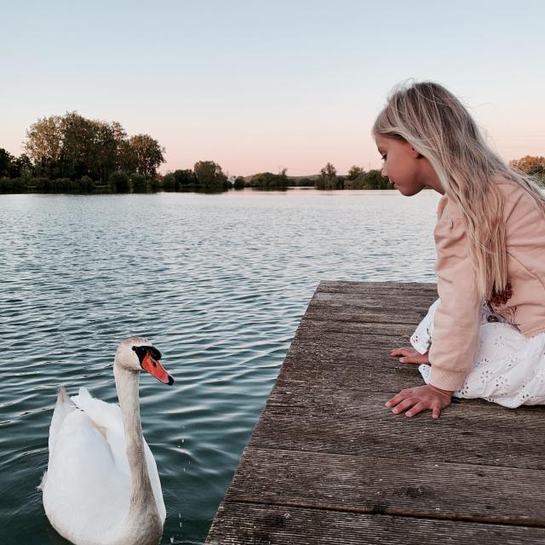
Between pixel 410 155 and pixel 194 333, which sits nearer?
pixel 410 155

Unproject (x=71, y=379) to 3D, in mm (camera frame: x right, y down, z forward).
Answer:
(-2230, 1188, 6746)

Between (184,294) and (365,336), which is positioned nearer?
(365,336)

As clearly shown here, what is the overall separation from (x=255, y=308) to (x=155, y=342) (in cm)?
248

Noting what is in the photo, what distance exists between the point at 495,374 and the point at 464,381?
14cm

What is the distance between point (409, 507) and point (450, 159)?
4.80ft

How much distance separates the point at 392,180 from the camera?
115 inches

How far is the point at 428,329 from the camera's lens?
3.25 metres

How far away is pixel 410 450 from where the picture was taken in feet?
7.68

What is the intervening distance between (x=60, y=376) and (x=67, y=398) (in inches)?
88.3

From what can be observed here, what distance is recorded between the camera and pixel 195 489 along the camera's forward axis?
172 inches

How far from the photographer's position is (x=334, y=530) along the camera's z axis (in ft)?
6.03

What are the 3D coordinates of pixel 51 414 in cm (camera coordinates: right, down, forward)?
(-212, 136, 581)

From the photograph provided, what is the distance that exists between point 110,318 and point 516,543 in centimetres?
851

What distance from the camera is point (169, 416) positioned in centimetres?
568

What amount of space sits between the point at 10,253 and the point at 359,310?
15306 millimetres

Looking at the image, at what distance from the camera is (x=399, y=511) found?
193 centimetres

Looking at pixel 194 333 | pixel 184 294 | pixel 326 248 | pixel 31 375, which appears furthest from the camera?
pixel 326 248

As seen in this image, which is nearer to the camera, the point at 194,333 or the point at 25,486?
the point at 25,486

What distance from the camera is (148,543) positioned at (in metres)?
3.39

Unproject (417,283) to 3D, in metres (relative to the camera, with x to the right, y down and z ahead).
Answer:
(1.46, 0.12, 6.11)

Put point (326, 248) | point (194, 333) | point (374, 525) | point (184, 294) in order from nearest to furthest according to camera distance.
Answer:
point (374, 525) < point (194, 333) < point (184, 294) < point (326, 248)

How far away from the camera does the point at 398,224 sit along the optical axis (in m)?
29.6
